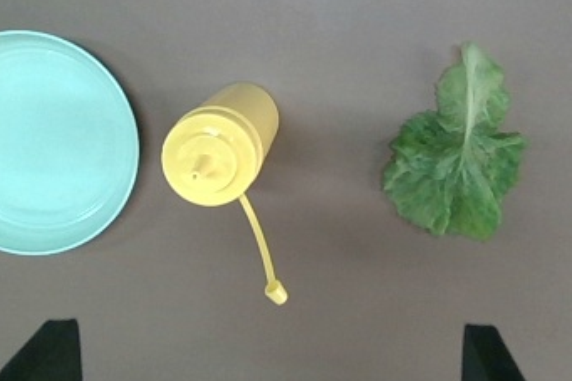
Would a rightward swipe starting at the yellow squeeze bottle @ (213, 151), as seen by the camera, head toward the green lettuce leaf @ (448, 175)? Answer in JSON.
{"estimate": "yes"}
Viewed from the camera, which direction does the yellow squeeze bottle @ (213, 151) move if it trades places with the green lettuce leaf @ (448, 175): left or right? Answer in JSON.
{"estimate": "right"}
